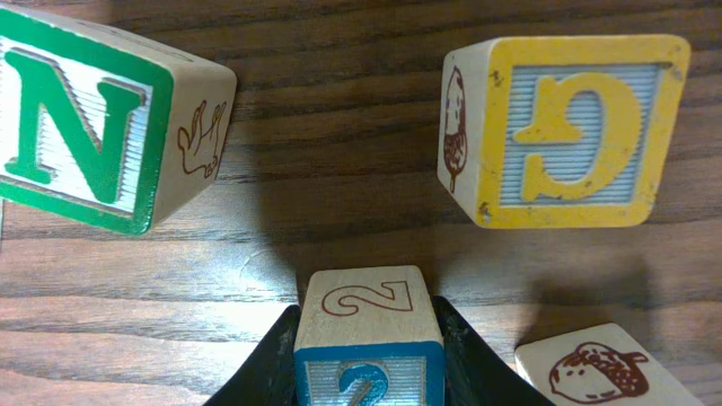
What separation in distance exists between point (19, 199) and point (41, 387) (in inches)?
3.39

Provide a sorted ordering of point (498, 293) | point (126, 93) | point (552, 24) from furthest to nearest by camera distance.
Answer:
point (498, 293) → point (552, 24) → point (126, 93)

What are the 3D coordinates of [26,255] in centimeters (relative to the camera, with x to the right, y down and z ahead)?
(-8.9, 1.4, 9.7)

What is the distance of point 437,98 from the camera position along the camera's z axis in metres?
0.085

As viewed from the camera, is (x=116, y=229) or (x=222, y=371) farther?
(x=222, y=371)

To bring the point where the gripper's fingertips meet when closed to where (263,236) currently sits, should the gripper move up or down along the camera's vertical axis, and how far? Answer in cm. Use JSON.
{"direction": "up", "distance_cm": 2.6}

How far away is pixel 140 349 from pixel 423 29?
0.116 metres

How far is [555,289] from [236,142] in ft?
0.306

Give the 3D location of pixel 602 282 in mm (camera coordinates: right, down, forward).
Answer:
(68, 22, 100)

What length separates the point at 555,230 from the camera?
9.5 centimetres

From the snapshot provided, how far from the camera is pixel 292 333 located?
0.080 metres

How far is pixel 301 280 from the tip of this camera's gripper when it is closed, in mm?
21

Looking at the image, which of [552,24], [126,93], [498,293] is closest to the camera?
[126,93]

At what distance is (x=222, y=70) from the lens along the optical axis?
77 mm

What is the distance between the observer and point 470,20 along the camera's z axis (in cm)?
8.0

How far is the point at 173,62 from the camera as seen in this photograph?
2.27 inches

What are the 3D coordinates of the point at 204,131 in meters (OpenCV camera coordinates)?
(-0.031, -0.014, 0.073)

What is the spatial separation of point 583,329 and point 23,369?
0.540 ft

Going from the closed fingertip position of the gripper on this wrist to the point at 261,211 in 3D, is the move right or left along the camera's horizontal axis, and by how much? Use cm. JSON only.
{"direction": "left", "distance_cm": 2.4}

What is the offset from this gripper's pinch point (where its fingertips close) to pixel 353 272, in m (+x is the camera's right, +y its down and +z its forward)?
(-0.001, -0.016, 0.001)

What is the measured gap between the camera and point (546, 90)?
0.054m

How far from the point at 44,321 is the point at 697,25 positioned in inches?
7.14

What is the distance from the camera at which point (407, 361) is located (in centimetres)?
7.0

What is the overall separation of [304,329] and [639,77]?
0.238ft

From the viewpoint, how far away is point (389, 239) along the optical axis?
0.096 meters

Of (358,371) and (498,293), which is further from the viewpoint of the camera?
(498,293)

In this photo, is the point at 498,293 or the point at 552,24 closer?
the point at 552,24
